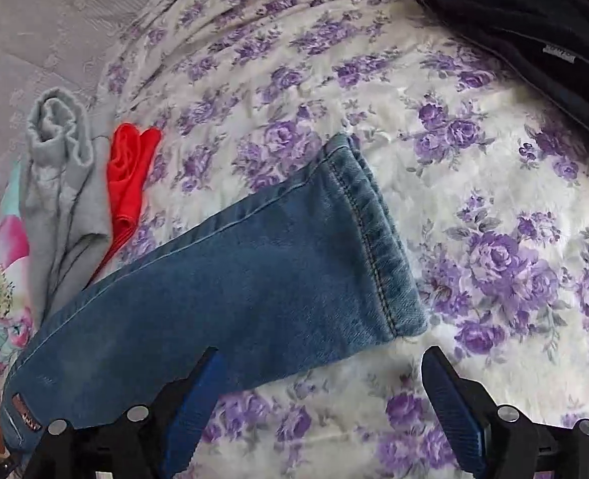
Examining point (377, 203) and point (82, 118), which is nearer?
point (377, 203)

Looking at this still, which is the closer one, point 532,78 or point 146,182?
point 532,78

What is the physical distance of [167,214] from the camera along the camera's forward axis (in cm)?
25.0

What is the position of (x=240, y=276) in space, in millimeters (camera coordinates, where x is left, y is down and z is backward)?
(29, 20, -166)

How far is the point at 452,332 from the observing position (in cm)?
11.5

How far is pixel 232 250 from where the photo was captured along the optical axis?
7.04 inches

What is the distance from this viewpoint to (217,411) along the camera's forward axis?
0.155 metres

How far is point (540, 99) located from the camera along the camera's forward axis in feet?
0.425

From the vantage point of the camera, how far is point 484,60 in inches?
6.29

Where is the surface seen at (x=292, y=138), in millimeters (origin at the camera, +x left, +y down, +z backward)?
(2, -71, -210)

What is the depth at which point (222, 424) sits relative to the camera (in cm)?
15.0

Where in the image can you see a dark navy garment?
[574,59]

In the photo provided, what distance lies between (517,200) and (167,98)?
40.3 cm

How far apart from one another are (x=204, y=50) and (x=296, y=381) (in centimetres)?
39.8

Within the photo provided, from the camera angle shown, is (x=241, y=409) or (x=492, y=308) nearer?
(x=492, y=308)

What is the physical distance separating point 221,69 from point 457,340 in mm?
356

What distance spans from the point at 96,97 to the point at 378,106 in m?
0.527

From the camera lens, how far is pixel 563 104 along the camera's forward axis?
113 millimetres
